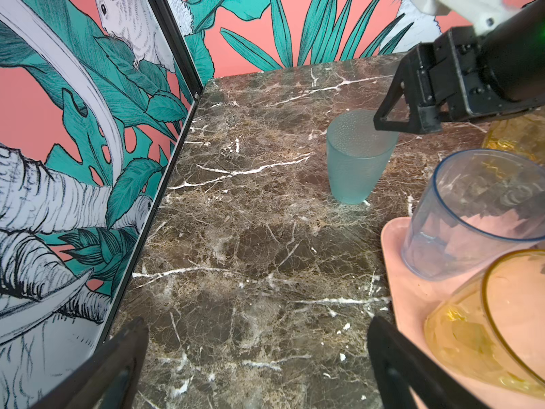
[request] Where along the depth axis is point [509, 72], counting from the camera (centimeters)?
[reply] 17.1cm
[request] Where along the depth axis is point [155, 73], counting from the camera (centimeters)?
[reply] 49.3cm
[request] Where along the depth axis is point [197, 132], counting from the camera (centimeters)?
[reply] 51.4cm
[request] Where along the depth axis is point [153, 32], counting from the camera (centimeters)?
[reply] 48.6cm
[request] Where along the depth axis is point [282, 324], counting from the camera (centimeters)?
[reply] 29.8cm
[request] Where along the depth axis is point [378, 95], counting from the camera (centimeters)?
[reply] 47.9cm
